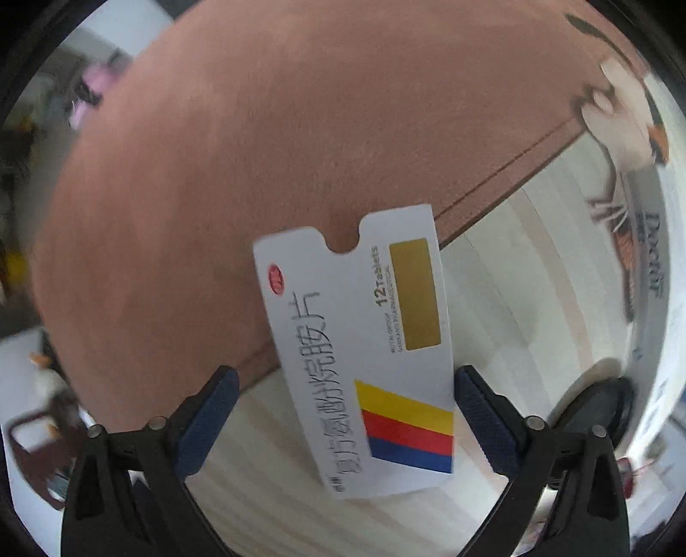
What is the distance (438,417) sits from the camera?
0.106m

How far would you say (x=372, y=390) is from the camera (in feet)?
0.347

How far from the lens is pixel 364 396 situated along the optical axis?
10.6 cm
